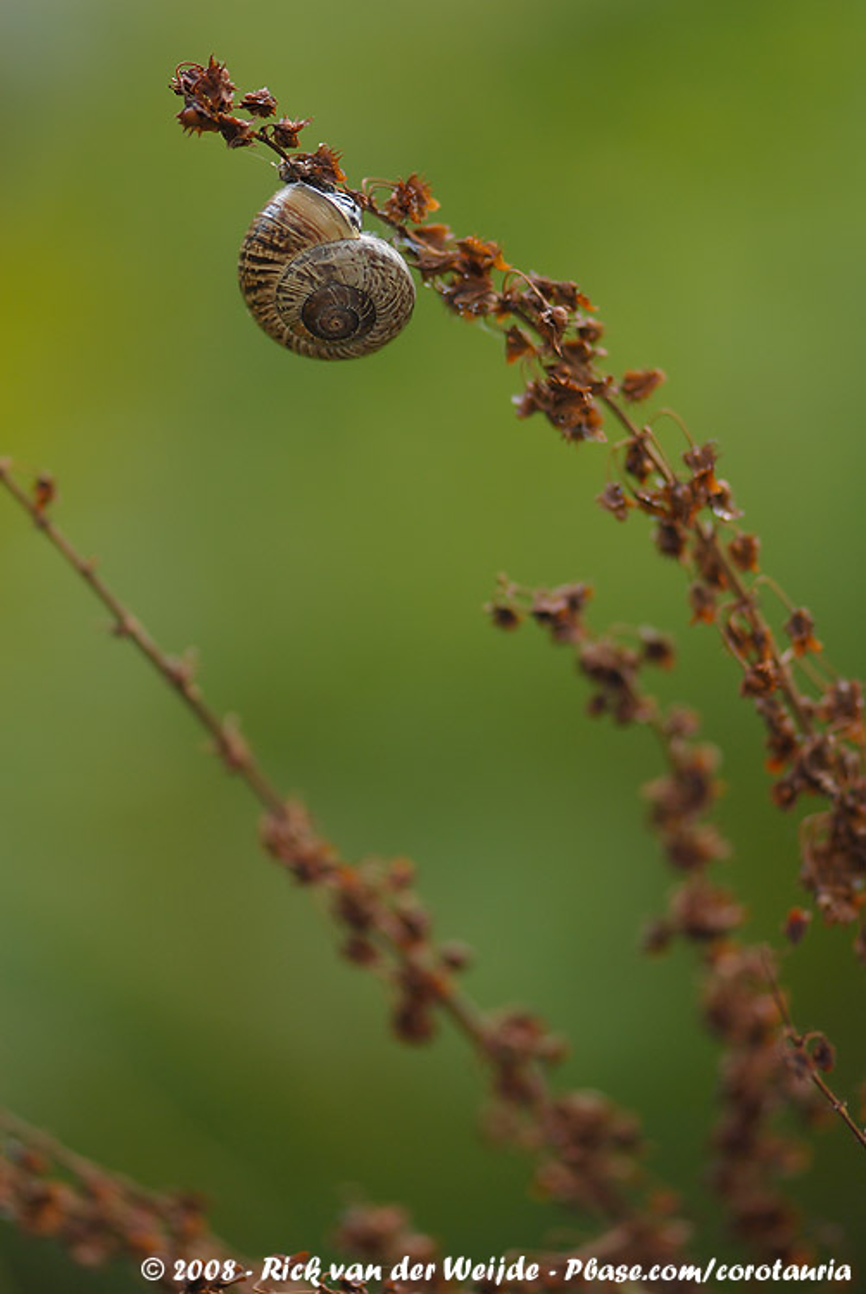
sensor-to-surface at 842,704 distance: 18.7 cm
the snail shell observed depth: 19.6 cm
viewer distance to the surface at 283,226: 19.3 cm
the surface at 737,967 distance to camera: 21.6 cm
